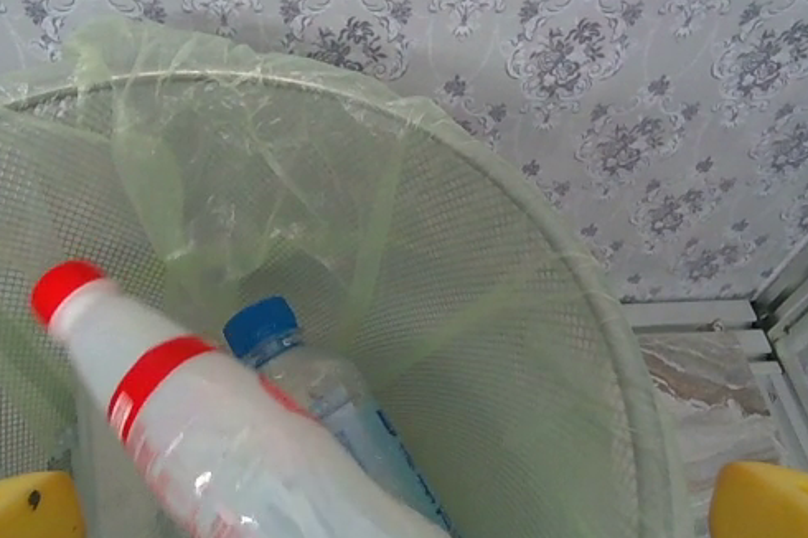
Say the red cap @ (x=66, y=289) is blown rightward. Does it drift toward the middle or the edge of the image?
Answer:
the middle
To blur out the part of the bin @ (x=594, y=353) for privacy, which half of the image should I blur, right or left?
Answer:
right
